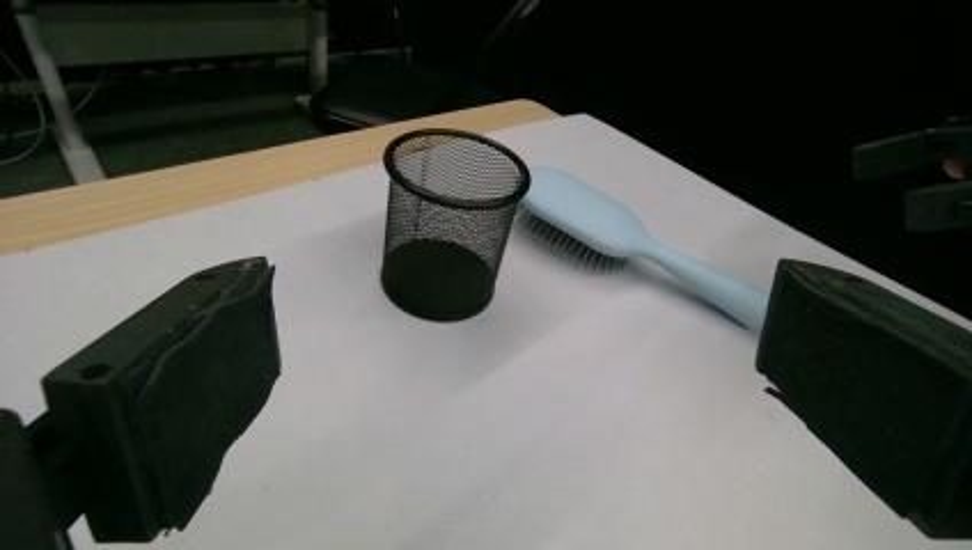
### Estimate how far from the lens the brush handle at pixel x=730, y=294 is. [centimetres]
It's 38.2 centimetres away.

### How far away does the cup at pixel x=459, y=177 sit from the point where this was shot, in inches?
Approximately 13.9 inches.

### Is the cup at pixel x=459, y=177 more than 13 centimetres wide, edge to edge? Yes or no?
No.

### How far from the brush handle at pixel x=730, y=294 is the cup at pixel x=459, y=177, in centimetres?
Somewhere around 22.5 centimetres.

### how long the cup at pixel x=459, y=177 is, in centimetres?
My estimate is 12.7 centimetres.

